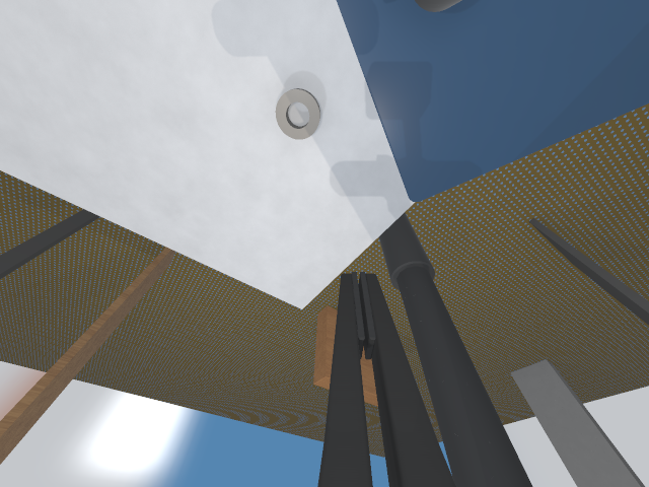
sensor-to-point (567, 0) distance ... 10.1 in
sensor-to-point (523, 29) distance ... 10.7 in
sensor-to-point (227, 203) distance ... 16.5 in
